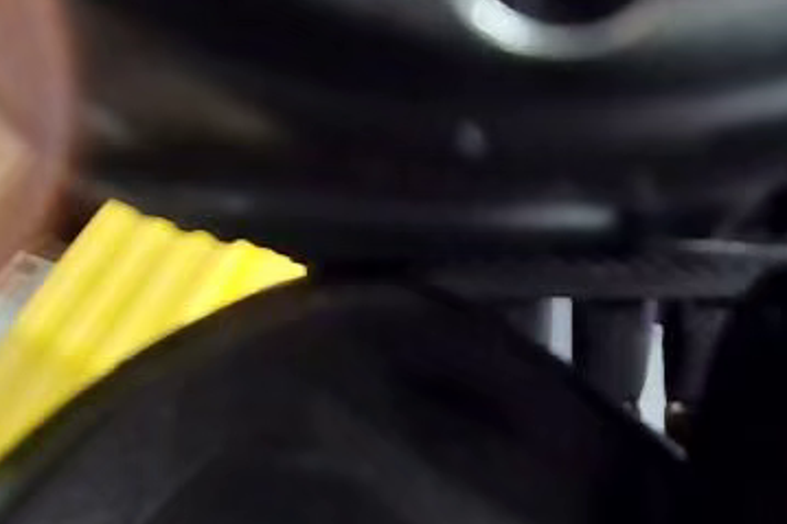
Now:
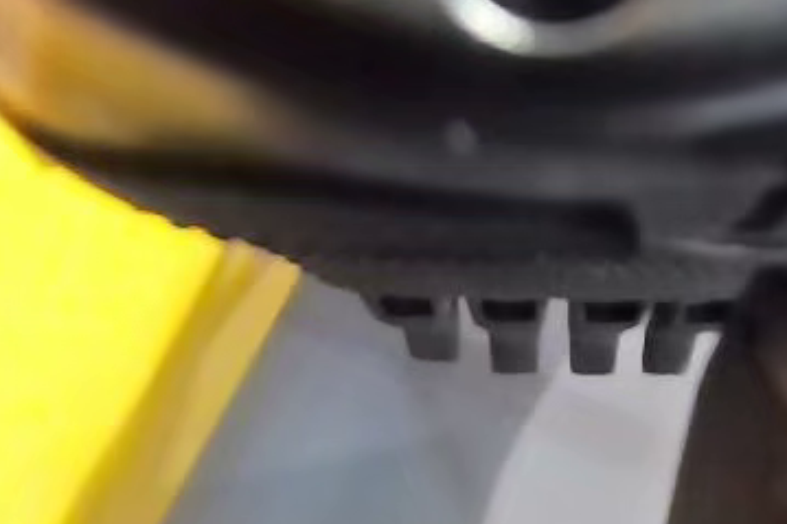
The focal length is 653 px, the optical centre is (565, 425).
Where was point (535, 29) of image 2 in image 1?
moved
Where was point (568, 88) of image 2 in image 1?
moved
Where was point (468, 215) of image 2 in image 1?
on the gripper
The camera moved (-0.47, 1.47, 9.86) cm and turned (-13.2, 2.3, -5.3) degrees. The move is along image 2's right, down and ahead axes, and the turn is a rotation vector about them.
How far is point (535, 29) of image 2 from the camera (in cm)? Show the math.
In image 1: it moved, so can't triangulate
Depth by eye ≈ 4.7 cm
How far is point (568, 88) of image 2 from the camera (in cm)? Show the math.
In image 1: it moved, so can't triangulate
Depth by eye ≈ 4.7 cm
